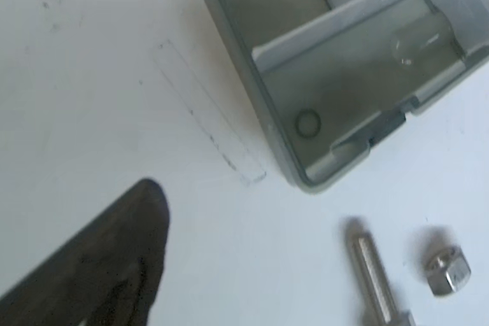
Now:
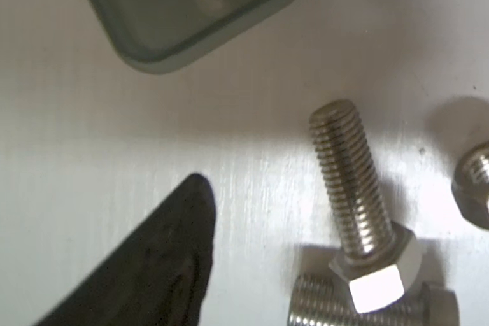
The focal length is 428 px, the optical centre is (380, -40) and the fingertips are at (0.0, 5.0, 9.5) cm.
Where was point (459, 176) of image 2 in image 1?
[427, 269]
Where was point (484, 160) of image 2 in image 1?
[439, 260]
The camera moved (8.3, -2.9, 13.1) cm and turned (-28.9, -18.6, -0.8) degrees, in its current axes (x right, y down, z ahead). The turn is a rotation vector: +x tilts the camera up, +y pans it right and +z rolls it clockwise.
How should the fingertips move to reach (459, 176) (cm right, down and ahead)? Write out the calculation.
Same point in image 1: (427, 269)
Lens distortion: small, but non-square pixels can throw off triangulation
Depth ≈ 13.0 cm
Right of the camera ≈ 2.4 cm
Down from the camera ≈ 6.2 cm
Offset = (right, down, depth) − fingertips = (2.4, 6.2, 13.0) − (0.0, 5.0, 9.5) = (2.4, 1.2, 3.5) cm
Is that point where the fingertips would close? no
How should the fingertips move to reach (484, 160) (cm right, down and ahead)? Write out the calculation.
Same point in image 1: (439, 260)
Lens distortion: small, but non-square pixels can throw off triangulation
Depth ≈ 12.9 cm
Right of the camera ≈ 3.1 cm
Down from the camera ≈ 5.7 cm
Offset = (right, down, depth) − fingertips = (3.1, 5.7, 12.9) − (0.0, 5.0, 9.5) = (3.1, 0.7, 3.4) cm
Is that point where the fingertips would close? no
